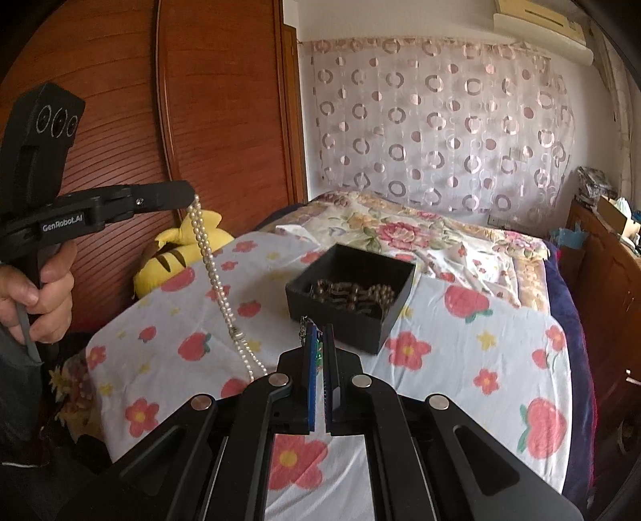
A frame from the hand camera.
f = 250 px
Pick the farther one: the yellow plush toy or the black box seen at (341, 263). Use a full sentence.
Between the yellow plush toy and the black box seen at (341, 263), the one lying at greater depth is the yellow plush toy.

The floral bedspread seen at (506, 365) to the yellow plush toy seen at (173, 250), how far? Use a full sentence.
The real-world distance between the floral bedspread seen at (506, 365) and the yellow plush toy seen at (173, 250) is approximately 887 mm.

